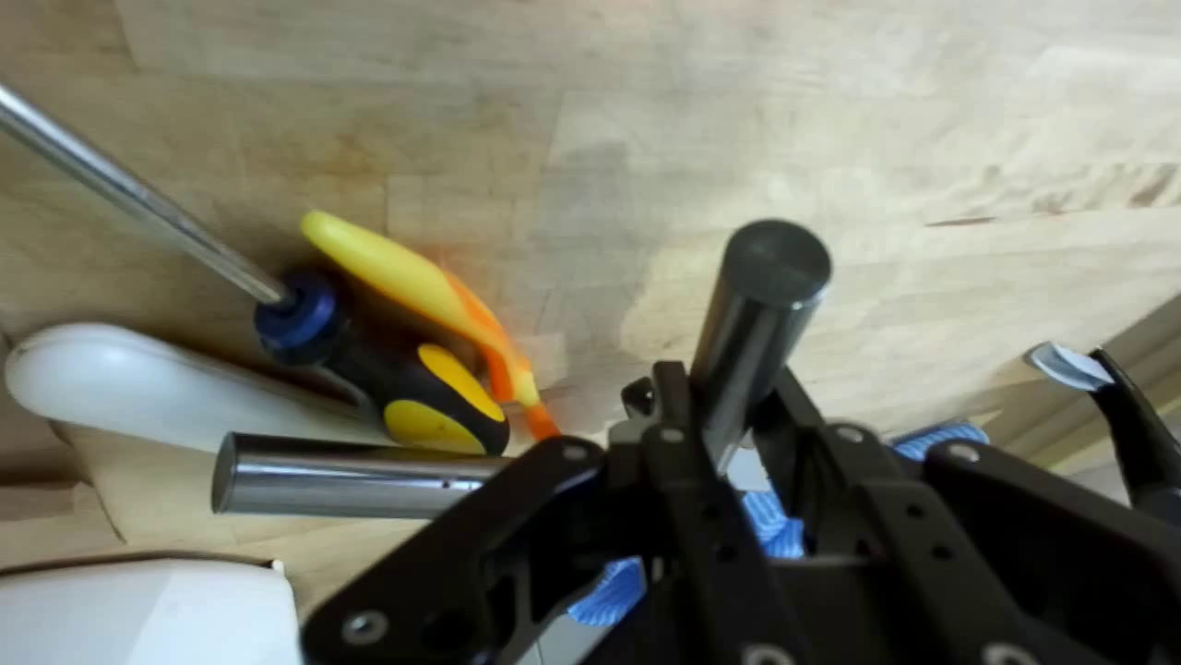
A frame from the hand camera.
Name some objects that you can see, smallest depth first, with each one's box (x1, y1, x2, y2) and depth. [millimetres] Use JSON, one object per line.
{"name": "white plastic object", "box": [5, 323, 392, 453], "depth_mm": 148}
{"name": "yellow orange plastic tool", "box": [301, 211, 559, 441], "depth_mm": 159}
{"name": "black yellow screwdriver", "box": [0, 85, 509, 455], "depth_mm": 178}
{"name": "white plastic object", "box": [0, 559, 302, 665], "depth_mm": 263}

